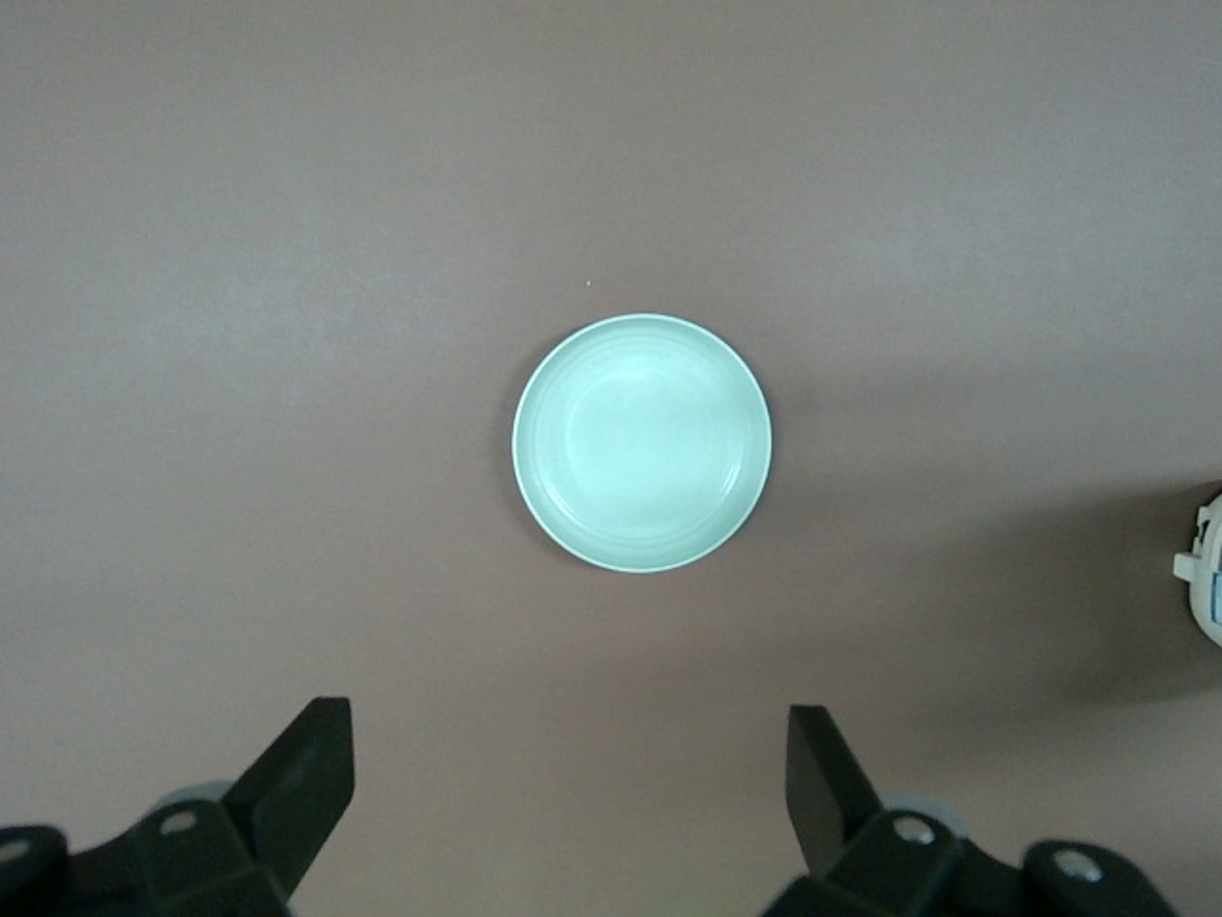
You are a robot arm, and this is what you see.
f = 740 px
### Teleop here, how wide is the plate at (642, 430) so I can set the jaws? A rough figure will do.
7 in

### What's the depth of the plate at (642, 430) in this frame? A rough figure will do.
21 in

